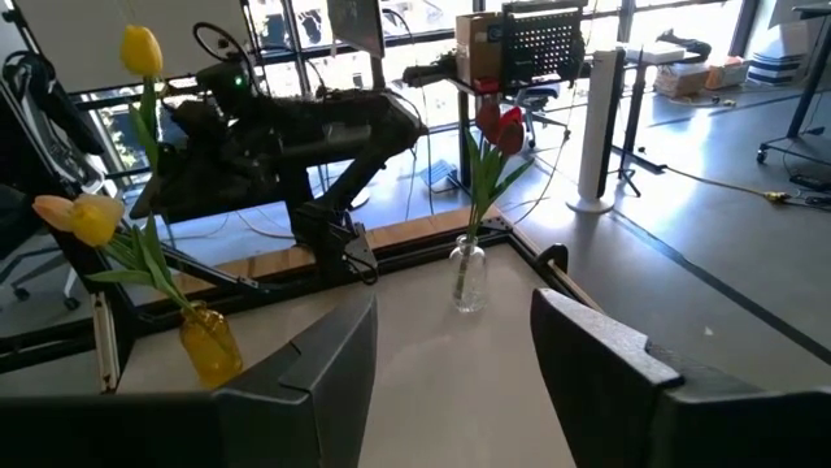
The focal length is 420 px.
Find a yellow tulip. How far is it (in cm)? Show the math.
Pixel: (139, 46)
Edges: (141, 26), (141, 76)
Span in the image = 76 - 26 = 50 px
True span ≈ 4.6 cm
Depth = focal length · true span / span in the image = 420 · 4.6 / 50 = 38.6 cm
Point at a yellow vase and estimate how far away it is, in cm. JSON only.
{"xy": [205, 337], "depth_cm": 58.1}
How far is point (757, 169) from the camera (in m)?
2.90
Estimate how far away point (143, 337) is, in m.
0.73
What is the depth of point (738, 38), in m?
4.47
